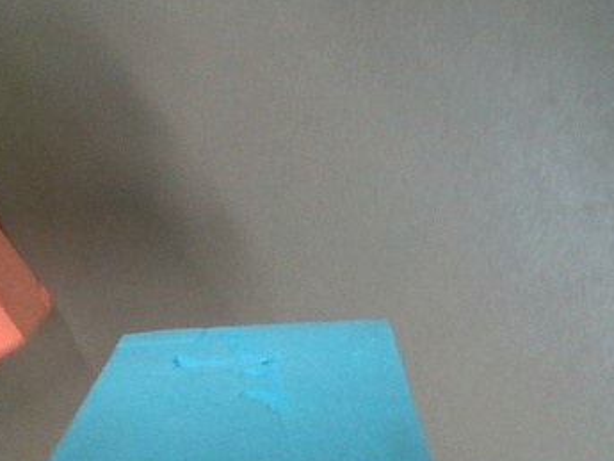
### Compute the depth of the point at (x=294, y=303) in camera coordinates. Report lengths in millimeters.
309 mm

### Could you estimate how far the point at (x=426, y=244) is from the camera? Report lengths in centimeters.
30.3 cm

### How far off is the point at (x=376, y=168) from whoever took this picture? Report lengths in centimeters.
29.8 cm

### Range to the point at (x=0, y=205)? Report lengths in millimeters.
301 mm

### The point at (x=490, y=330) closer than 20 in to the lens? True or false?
true

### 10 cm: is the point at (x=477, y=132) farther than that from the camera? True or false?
true

